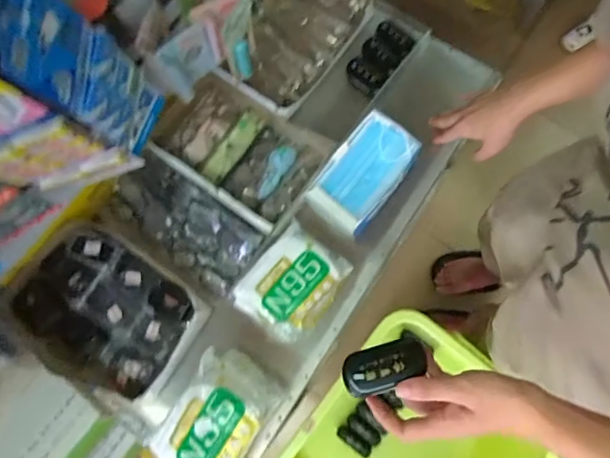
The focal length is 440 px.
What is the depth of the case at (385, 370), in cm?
45.2
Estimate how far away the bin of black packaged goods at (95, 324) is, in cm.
69.7
